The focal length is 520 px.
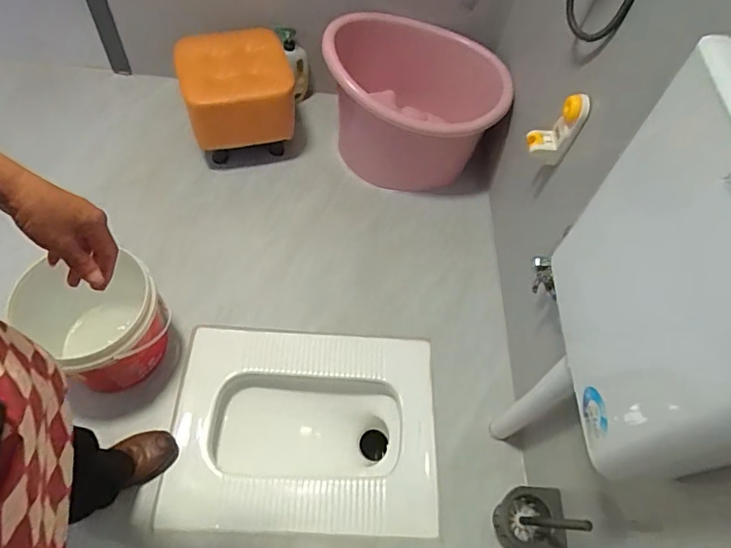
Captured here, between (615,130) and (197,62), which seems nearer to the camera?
(615,130)

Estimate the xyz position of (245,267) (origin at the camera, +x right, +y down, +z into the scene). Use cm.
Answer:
(-35.3, -2.3, 152.1)

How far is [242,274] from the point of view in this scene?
150.5 cm

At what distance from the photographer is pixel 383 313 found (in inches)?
57.49

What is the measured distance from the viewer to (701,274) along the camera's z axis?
3.034 feet

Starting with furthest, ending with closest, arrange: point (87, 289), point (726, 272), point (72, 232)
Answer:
point (87, 289) → point (726, 272) → point (72, 232)

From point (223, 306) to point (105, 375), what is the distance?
33.2cm

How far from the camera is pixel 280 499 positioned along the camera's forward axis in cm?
120.5

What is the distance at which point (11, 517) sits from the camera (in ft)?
1.492

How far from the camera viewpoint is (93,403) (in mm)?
1228

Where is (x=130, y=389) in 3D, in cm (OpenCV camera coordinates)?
(-56.9, 27.5, 127.5)

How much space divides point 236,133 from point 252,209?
0.780 ft

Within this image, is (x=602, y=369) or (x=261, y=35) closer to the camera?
(x=602, y=369)

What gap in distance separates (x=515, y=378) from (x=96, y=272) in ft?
3.323

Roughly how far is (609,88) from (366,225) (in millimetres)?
791

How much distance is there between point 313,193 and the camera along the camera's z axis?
1.626m

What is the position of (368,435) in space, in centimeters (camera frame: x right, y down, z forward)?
(0.8, 43.8, 144.7)

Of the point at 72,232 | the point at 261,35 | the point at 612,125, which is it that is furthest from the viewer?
the point at 261,35

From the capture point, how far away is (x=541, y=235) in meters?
1.287

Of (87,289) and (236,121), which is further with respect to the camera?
(236,121)

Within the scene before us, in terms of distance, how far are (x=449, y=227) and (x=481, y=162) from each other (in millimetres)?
223

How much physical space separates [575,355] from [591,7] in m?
0.747

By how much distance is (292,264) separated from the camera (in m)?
1.525
